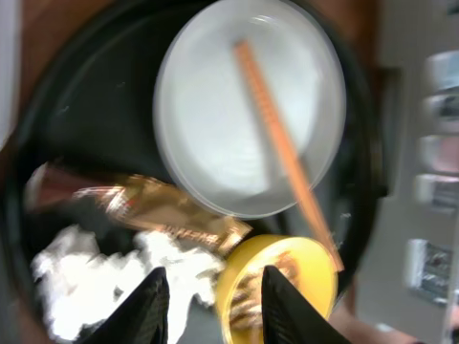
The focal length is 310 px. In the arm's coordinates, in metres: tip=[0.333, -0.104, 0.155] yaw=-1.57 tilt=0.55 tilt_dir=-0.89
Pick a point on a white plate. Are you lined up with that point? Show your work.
White plate: pixel (218, 152)
Spot straight below the gripper: (132, 197)
Offset right in the image ≈ 0.079 m
Offset up in the image ≈ 0.029 m
Image right, in the arm's axes = (cos(yaw), sin(yaw)) = (cos(-1.57), sin(-1.57)) = (0.001, -1.000)
Image up, in the arm's axes = (-sin(yaw), cos(yaw)) = (1.000, 0.001)
Move = offset right × image right + offset up × image up = 0.079 × (0.001, -1.000) + 0.029 × (1.000, 0.001) = (0.029, -0.079) m
Goal = tip + move = (0.333, -0.104) + (0.029, -0.079) = (0.362, -0.183) m
Length of the move = √(0.029² + (-0.079)²) = 0.084 m
Lined up (within 0.02 m)? 0.084 ≥ 0.02, so no
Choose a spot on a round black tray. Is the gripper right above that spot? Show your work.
Round black tray: pixel (86, 125)
Spot straight below the gripper: (132, 197)
Offset right in the image ≈ -0.028 m
Offset up in the image ≈ 0.050 m
Image right, in the arm's axes = (cos(yaw), sin(yaw)) = (cos(-1.57), sin(-1.57)) = (0.001, -1.000)
Image up, in the arm's axes = (-sin(yaw), cos(yaw)) = (1.000, 0.001)
Move = offset right × image right + offset up × image up = -0.028 × (0.001, -1.000) + 0.050 × (1.000, 0.001) = (0.050, 0.028) m
Goal = tip + move = (0.333, -0.104) + (0.050, 0.028) = (0.383, -0.076) m
Length of the move = √(0.050² + 0.028²) = 0.057 m
Lined up (within 0.02 m)? 0.057 ≥ 0.02, so no
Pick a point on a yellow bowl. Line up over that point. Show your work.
Yellow bowl: pixel (309, 253)
Spot straight below the gripper: (132, 197)
Offset right in the image ≈ 0.163 m
Offset up in the image ≈ -0.067 m
Image right, in the arm's axes = (cos(yaw), sin(yaw)) = (cos(-1.57), sin(-1.57)) = (0.001, -1.000)
Image up, in the arm's axes = (-sin(yaw), cos(yaw)) = (1.000, 0.001)
Move = offset right × image right + offset up × image up = 0.163 × (0.001, -1.000) + (-0.067) × (1.000, 0.001) = (-0.067, -0.163) m
Goal = tip + move = (0.333, -0.104) + (-0.067, -0.163) = (0.266, -0.267) m
Length of the move = √((-0.067)² + (-0.163)²) = 0.176 m
Lined up before moving (within 0.02 m)? 0.176 ≥ 0.02, so no
